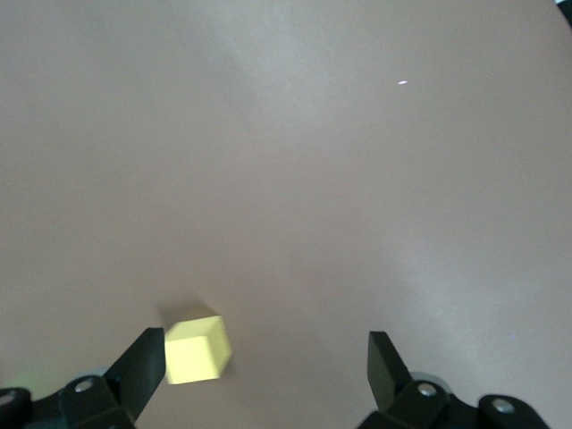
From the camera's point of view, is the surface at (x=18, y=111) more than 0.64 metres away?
No

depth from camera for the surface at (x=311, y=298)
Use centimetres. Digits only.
47.4

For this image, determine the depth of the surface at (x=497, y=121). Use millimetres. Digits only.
416

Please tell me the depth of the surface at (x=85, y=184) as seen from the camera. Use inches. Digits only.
18.9

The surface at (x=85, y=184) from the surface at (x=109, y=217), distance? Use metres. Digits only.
0.056

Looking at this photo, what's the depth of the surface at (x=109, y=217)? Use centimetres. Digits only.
48.5

